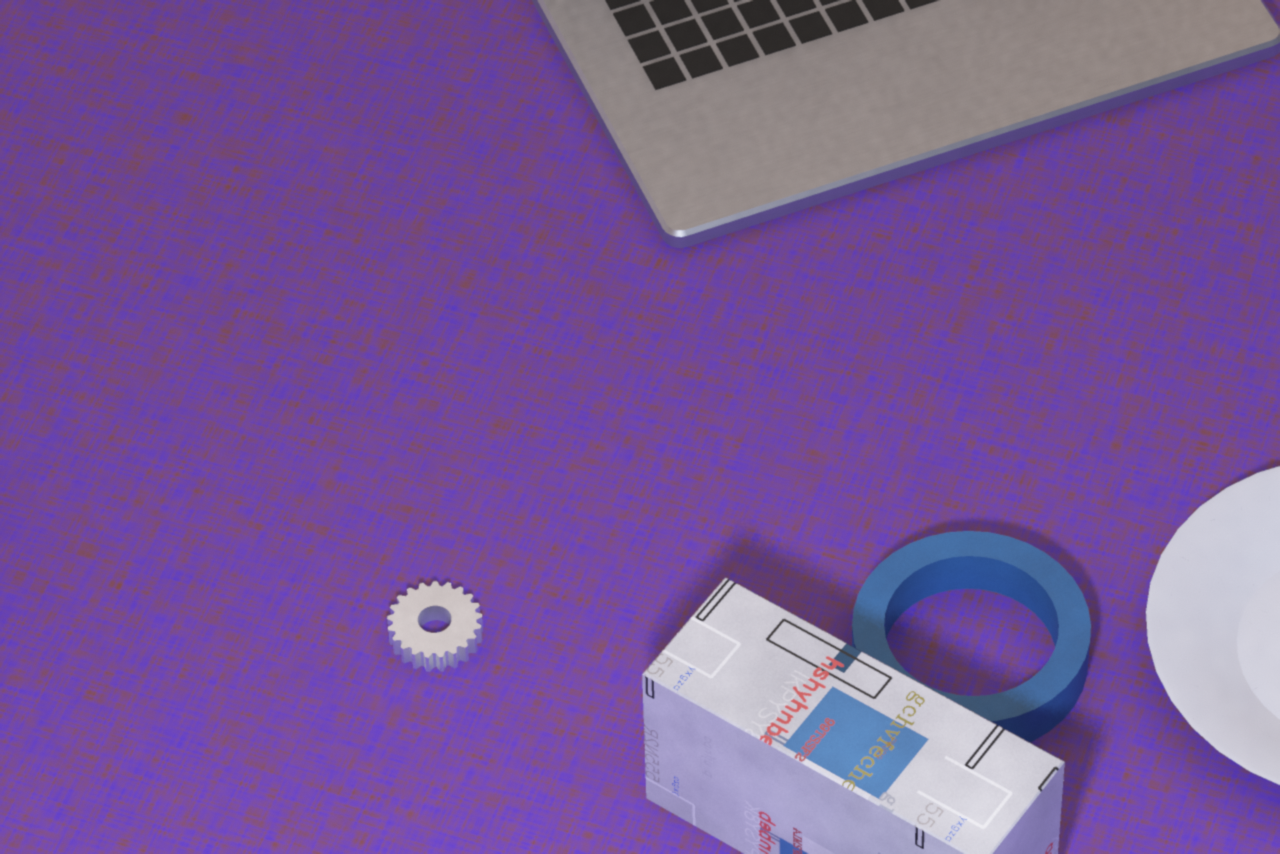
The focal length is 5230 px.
Operator: How do point 874,791 and point 59,113 compare, which is closer to the camera?
Robot: point 874,791
Operator: The gear located at 439,643 is how far from the camera? In cm, please. Leave out the unit.
Robot: 229
Operator: What's the camera's distance to point 543,361? In cm, please. Leave out the unit.
Robot: 240
Operator: Say how far point 377,153 is from the gear located at 439,643. In cm, please. Leave out the unit.
Robot: 30
